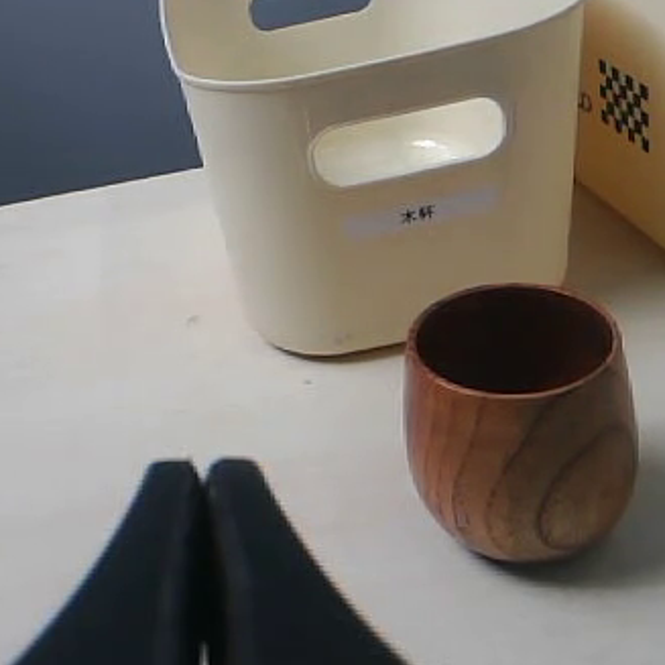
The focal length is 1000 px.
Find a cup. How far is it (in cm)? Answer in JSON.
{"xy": [521, 415], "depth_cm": 31.9}
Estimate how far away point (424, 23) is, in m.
0.641
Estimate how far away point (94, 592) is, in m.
0.085
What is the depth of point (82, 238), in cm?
67.8
